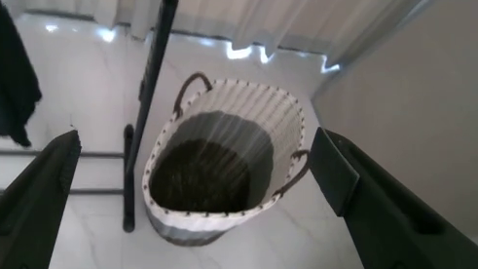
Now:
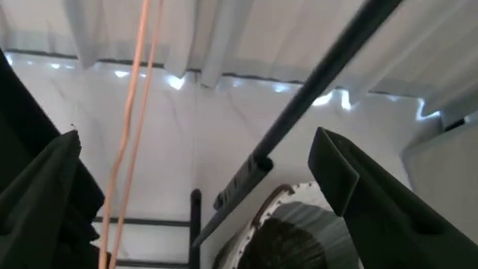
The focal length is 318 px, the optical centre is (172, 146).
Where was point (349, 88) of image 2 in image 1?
[264, 44]
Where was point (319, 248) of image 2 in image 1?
[243, 164]
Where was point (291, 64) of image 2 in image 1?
[213, 19]
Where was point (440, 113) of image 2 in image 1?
[339, 67]
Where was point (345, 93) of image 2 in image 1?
[262, 48]
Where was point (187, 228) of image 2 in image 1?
[120, 159]
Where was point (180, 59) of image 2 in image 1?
[109, 11]
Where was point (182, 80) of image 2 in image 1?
[112, 32]
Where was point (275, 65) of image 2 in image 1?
[199, 20]
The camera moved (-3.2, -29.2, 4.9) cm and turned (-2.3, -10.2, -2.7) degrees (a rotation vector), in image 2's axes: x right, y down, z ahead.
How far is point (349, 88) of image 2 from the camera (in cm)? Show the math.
Match in image 1: (264, 44)
Lens distortion: small
With the camera's turn undone = (264, 44) rotated by (2.3, 10.2, 2.7) degrees = (337, 28)
Parallax in y = 28 - 88 = -60 px
Pixels from centre = 28 - 146 = -118 px
Depth = (focal length * move down - pixels from centre * move ahead) / parallax = (318 * (-29.2) - (-118) * 4.9) / (-60) = (-9285.6 - (-578.2)) / (-60) = -8707.4 / (-60) = 145.1 cm
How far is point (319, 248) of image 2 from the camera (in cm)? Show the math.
Match in image 1: (243, 164)
Lens distortion: small
With the camera's turn undone = (243, 164) rotated by (2.3, 10.2, 2.7) degrees = (305, 157)
Parallax in y = 157 - 248 = -91 px
Pixels from centre = 157 - 146 = 11 px
Depth = (focal length * move down - pixels from centre * move ahead) / parallax = (318 * (-29.2) - 11 * 4.9) / (-91) = (-9285.6 - 53.9) / (-91) = -9339.5 / (-91) = 102.6 cm
